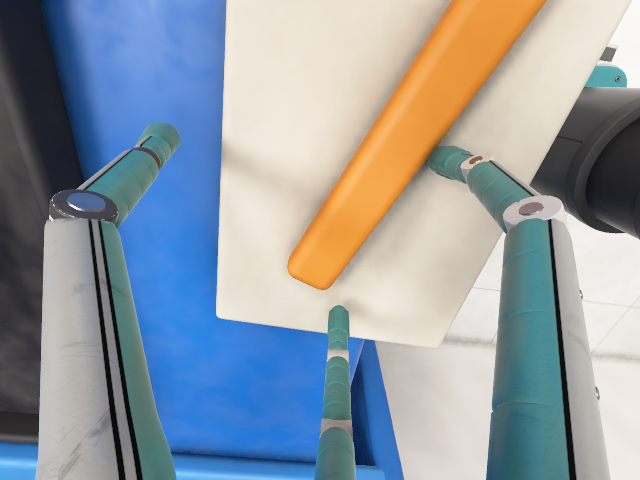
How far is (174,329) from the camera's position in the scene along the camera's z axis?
0.932 feet

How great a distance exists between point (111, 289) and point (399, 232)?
6.91 inches

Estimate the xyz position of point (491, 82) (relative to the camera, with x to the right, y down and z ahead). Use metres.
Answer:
(0.094, -0.086, 0.161)

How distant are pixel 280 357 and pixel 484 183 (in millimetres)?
262

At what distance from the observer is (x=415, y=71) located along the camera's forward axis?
0.465 feet

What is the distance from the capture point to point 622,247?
1.110 m

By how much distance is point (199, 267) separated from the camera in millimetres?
249

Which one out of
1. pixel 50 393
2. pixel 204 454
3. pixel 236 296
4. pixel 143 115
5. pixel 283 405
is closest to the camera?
pixel 50 393

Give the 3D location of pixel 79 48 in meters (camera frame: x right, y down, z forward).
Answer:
(-0.143, -0.114, 0.174)

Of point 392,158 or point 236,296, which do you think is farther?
point 236,296

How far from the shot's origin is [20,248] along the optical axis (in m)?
0.231

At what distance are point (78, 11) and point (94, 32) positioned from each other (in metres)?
0.011

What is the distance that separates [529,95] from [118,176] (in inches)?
8.03

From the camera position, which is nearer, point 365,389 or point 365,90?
point 365,90

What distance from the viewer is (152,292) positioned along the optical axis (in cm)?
26.2

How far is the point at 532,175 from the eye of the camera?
0.613 ft

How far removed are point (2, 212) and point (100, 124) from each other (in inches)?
4.20

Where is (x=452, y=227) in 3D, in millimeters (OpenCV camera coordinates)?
(92, -9, 204)

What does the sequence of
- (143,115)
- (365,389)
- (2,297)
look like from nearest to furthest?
(143,115)
(2,297)
(365,389)

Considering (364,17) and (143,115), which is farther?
(143,115)

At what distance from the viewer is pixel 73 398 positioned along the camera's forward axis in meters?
0.045

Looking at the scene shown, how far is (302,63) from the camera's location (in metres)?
0.157

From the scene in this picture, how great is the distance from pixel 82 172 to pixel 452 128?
0.249m
